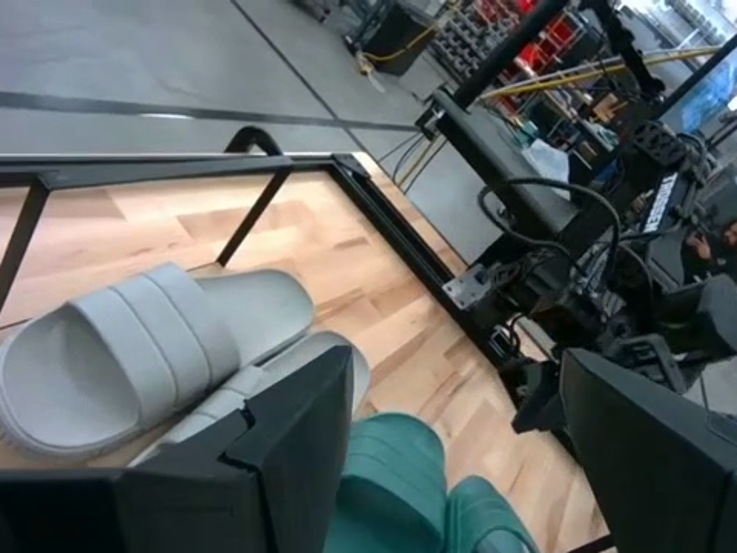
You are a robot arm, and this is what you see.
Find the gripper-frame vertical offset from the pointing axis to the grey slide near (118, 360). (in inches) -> down: 3.8 in
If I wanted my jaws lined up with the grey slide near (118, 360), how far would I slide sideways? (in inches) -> left: 7.8 in
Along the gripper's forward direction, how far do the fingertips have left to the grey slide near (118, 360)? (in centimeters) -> 17.9 cm
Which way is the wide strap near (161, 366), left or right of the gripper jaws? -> left
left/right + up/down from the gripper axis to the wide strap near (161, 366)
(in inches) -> left: 7.0 in, down: 4.3 in
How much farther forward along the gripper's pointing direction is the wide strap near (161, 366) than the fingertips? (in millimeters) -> 190 mm
